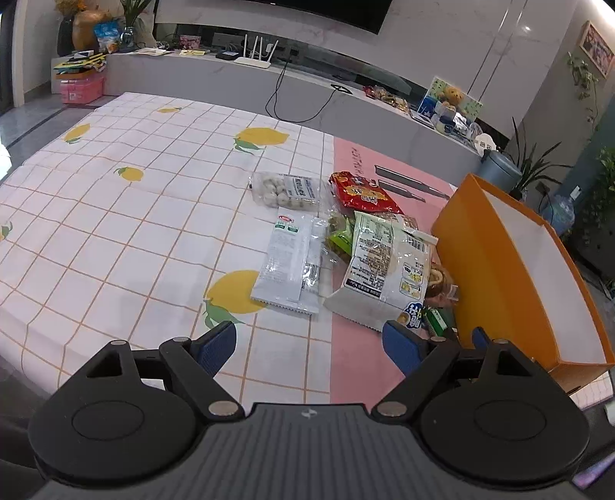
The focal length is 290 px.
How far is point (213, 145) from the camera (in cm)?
41.6
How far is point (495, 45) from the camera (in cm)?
113.1
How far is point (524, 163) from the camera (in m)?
1.470
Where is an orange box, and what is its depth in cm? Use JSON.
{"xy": [522, 287], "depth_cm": 22.3}
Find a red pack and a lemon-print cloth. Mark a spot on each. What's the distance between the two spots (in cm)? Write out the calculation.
Red pack: pixel (357, 193), depth ≈ 36.9 cm
Lemon-print cloth: pixel (135, 233), depth ≈ 26.2 cm
Gap in the image plane ≈ 25.3 cm
Depth gap = 36.9 − 26.2 = 10.7 cm
Straight-line distance = √(gap in the image plane² + depth gap²) = √(25.3² + 10.7²) = 27.5 cm
